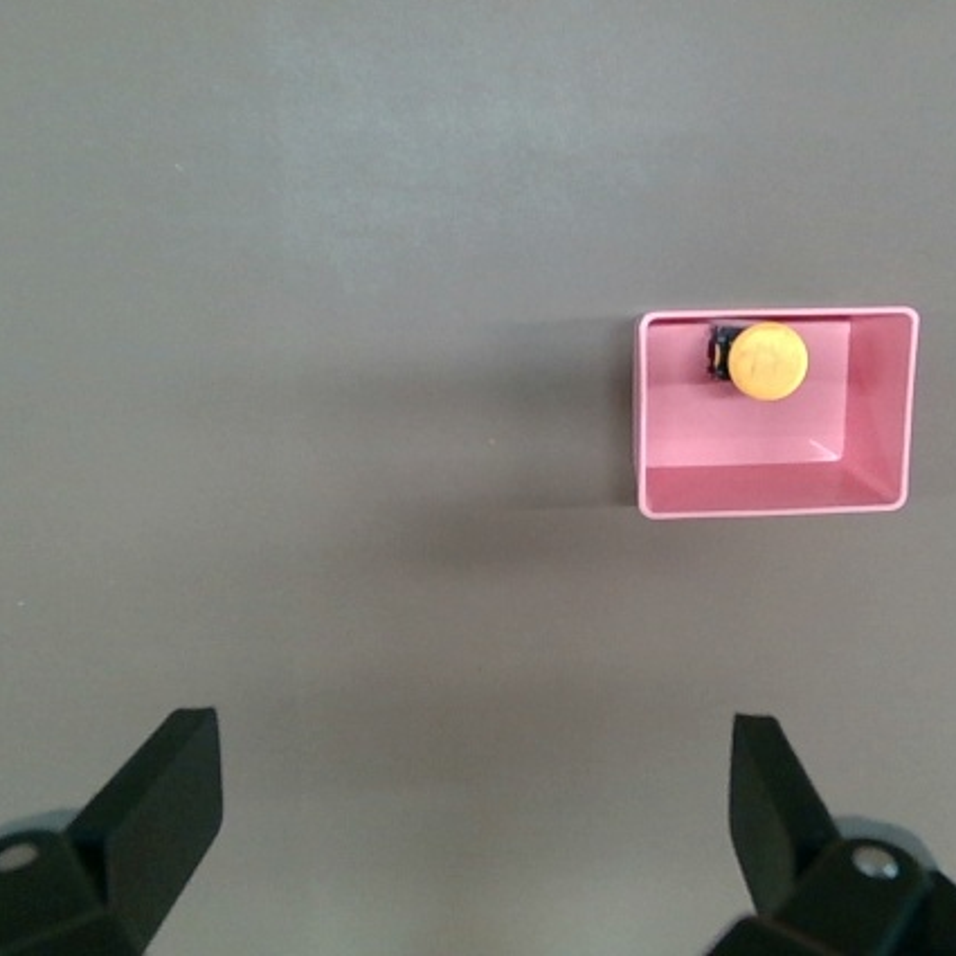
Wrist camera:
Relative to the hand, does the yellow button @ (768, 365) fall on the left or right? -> Right.
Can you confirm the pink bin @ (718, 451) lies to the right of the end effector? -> Yes.
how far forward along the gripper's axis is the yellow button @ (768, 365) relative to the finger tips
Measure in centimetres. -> 27.7 centimetres.
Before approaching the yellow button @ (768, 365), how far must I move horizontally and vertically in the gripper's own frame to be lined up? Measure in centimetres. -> 12.6 centimetres right / 5.5 centimetres up.
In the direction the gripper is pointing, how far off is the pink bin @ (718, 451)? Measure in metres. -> 0.362 metres.
